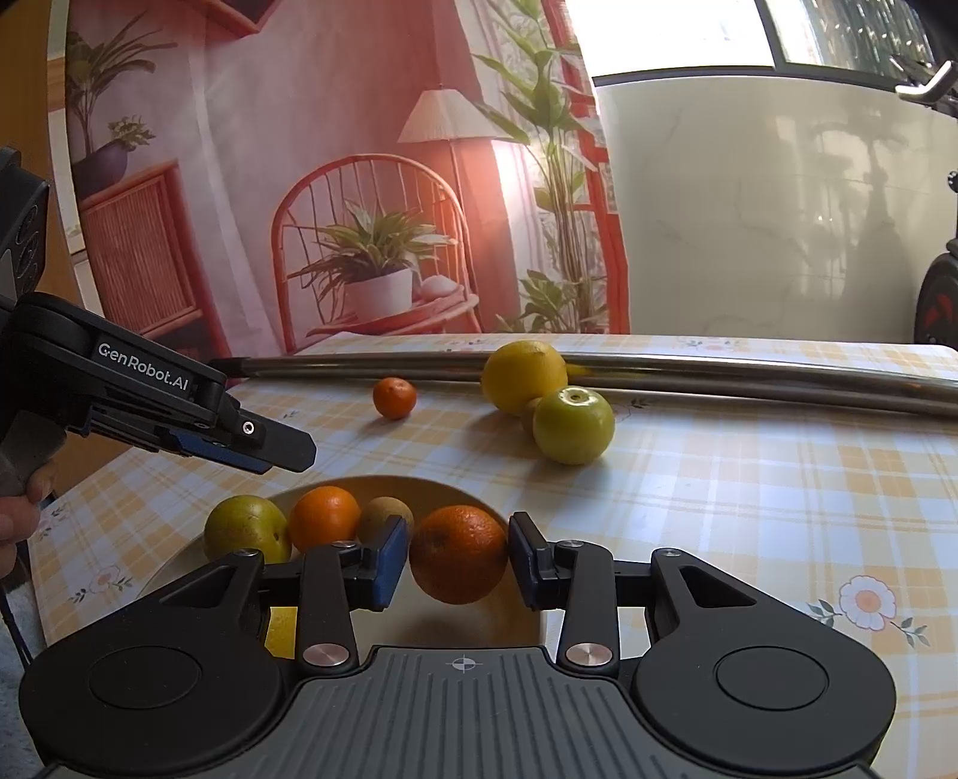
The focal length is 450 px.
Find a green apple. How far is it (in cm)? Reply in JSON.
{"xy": [573, 423], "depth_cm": 24.1}
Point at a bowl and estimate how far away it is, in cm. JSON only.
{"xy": [414, 620], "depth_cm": 17.7}
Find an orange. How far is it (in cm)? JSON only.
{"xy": [457, 550], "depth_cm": 12.5}
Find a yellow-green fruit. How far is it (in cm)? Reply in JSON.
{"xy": [244, 520], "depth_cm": 19.4}
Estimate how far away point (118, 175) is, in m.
0.525
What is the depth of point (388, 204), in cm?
80.4
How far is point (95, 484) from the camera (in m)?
0.383
